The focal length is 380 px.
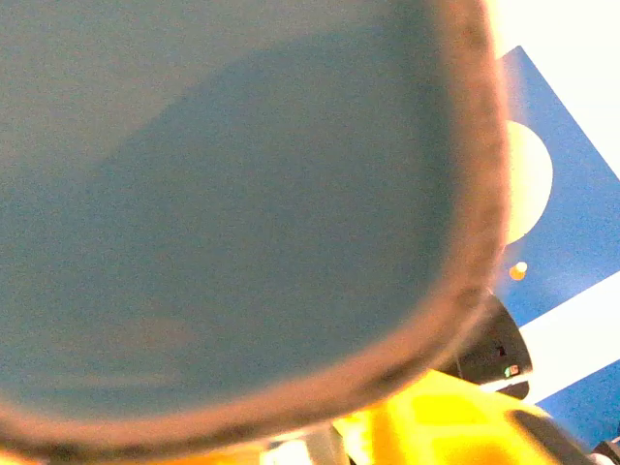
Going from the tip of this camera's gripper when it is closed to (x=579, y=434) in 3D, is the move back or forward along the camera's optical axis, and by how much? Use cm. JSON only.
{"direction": "forward", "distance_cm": 56.9}

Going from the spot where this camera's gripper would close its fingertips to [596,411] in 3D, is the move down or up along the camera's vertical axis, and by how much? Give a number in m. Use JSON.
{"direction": "down", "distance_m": 0.277}

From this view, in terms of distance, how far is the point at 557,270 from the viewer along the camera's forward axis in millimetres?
658

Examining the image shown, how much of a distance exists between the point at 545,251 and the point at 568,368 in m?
0.210

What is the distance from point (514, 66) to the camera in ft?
2.155

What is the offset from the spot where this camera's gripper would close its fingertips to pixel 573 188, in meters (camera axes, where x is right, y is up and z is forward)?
(0.451, 0.110, 0.556)

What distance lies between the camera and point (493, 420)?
0.207ft

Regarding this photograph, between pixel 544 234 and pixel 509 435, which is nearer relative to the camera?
pixel 509 435

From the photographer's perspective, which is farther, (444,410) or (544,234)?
(544,234)

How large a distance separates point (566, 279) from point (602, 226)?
0.108 meters

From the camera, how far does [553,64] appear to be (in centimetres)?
64.7

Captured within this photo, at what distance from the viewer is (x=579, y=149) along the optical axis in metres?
0.645

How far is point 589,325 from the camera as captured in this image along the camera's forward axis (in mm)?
654

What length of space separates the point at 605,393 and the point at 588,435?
0.263 ft

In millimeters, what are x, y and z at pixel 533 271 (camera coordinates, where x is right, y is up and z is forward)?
(392, -70, 665)

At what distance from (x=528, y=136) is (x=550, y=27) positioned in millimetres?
186

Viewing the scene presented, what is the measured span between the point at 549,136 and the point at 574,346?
36.9cm

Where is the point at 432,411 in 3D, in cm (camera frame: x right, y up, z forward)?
(2.3, -3.4, 7.1)

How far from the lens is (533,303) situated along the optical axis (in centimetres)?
66.7

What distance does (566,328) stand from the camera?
0.660 m

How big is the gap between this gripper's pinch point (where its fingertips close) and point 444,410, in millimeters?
32

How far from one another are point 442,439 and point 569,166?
742 mm

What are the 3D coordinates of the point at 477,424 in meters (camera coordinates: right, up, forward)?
(0.029, -0.033, 0.065)

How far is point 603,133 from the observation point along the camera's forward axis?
639 mm

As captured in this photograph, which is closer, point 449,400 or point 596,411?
point 449,400
